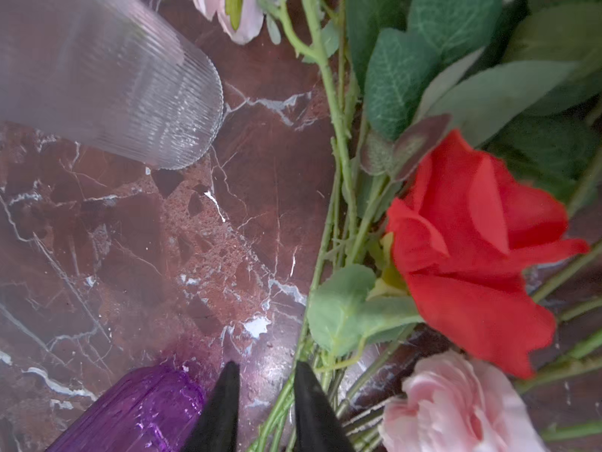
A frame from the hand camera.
[request] I'm teleoperating. How do I nudge the gripper in its own frame to get to the stem @ 555,280?
[1] right by 5.9 in, up by 0.3 in, forward by 1.6 in
[2] left by 5.9 in, up by 0.3 in, forward by 1.6 in
[reply] 1
[request] Gripper needs to face the pink bloom @ 462,411. What's the shift across and up/down?
[1] left by 3.2 in, down by 0.8 in
[2] left by 3.2 in, up by 0.8 in
[3] right by 3.2 in, up by 0.8 in
[4] right by 3.2 in, down by 0.8 in
[reply] 4
[request] For a straight-on approach to the red bloom @ 475,226, what lateral and vertical repositioning does the gripper need first?
[1] left by 2.9 in, down by 1.9 in
[2] right by 2.9 in, up by 1.9 in
[3] right by 2.9 in, down by 1.9 in
[4] left by 2.9 in, up by 1.9 in
[reply] 2
